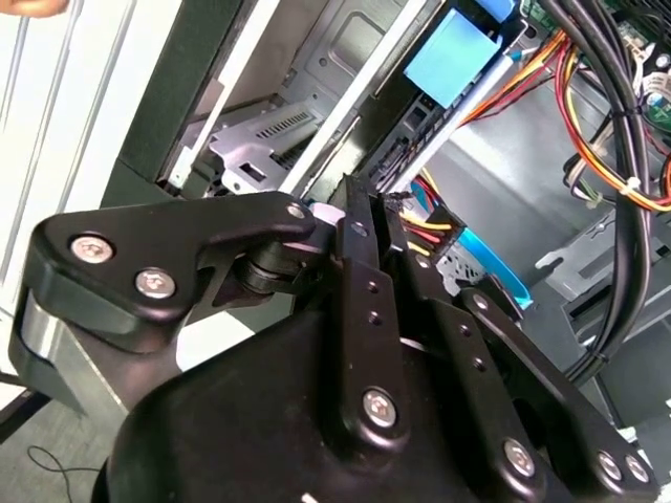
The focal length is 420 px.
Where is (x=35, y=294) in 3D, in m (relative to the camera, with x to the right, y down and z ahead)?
(-0.051, 0.008, 0.070)

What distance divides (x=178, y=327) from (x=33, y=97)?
41.9 cm

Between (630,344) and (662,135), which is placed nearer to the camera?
(630,344)

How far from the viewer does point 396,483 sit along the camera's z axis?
0.207 feet

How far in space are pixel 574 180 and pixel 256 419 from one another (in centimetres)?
24.9

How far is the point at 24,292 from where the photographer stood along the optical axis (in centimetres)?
7.2

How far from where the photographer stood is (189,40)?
0.146m

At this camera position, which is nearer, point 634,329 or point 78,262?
point 78,262

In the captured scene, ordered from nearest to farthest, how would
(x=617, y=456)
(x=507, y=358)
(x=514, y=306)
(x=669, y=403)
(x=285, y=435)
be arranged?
(x=285, y=435), (x=617, y=456), (x=507, y=358), (x=514, y=306), (x=669, y=403)

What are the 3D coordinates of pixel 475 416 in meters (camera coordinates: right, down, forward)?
(0.025, 0.029, 0.072)

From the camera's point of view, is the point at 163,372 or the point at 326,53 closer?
the point at 163,372

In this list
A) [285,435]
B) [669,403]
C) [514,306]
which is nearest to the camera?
[285,435]

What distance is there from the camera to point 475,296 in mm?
120

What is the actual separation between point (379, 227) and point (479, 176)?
7.87 inches

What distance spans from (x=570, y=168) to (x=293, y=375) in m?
0.236

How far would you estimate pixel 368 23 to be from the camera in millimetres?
284

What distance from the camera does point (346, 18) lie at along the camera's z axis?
28.5cm

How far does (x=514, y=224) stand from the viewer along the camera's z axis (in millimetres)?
322

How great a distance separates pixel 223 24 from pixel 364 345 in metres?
0.123

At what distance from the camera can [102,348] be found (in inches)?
2.72

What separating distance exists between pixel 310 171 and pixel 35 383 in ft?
0.410

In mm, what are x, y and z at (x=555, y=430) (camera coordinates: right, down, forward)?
(49, 40, 91)

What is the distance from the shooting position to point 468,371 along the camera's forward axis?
8.2cm
